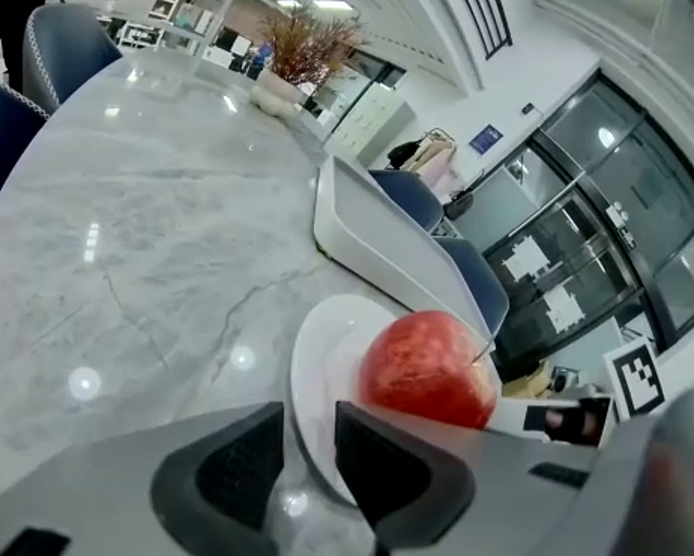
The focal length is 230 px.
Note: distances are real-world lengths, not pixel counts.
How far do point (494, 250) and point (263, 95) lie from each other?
359.1 cm

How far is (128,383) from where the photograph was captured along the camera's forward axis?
2.38 inches

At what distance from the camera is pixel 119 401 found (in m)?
0.054

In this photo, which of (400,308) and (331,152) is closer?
(400,308)

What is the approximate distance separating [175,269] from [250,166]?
176 millimetres

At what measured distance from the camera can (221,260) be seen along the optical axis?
0.132m

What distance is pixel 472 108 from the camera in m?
2.931

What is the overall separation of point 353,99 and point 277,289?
217.94 inches

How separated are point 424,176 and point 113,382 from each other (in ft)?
11.394

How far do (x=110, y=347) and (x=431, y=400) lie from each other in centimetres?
16.9

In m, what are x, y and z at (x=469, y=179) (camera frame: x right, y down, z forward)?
(1.673, -1.330, 2.877)

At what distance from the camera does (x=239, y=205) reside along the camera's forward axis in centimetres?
17.6

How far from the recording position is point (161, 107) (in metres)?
0.187

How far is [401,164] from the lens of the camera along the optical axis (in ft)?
10.274

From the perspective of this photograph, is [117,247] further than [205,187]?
No

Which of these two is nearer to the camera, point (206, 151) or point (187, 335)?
point (187, 335)

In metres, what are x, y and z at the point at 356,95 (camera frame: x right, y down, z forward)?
(0.326, -3.835, 4.170)

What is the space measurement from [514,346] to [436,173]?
2646 millimetres

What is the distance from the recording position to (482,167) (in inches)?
113.37

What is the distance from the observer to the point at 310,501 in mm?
80

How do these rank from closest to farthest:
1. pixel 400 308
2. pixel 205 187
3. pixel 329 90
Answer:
pixel 205 187 < pixel 400 308 < pixel 329 90

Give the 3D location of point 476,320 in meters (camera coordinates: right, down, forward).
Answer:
(0.258, 0.080, 0.425)

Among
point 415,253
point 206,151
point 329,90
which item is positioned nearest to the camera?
point 206,151
